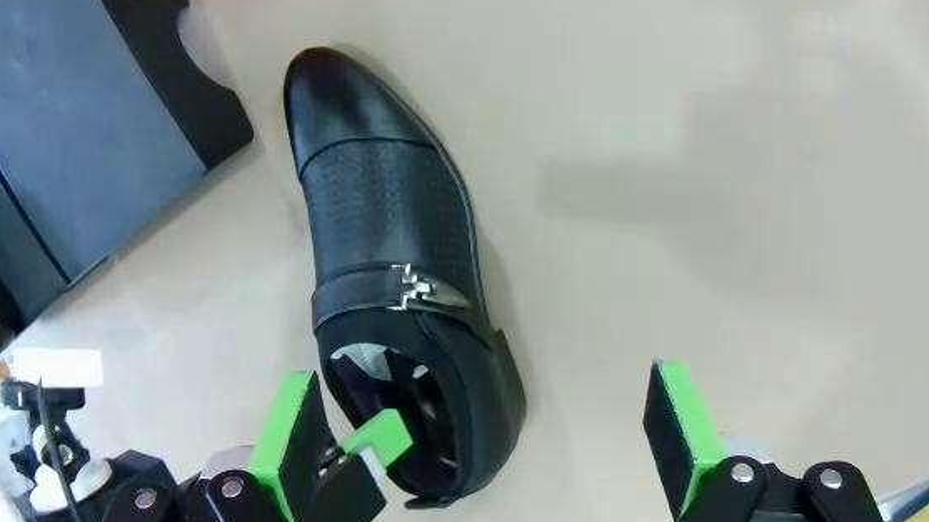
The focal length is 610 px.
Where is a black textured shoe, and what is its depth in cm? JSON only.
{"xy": [407, 341], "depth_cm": 29.1}
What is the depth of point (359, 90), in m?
0.335
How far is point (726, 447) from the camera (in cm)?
9.6
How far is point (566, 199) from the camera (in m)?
0.338
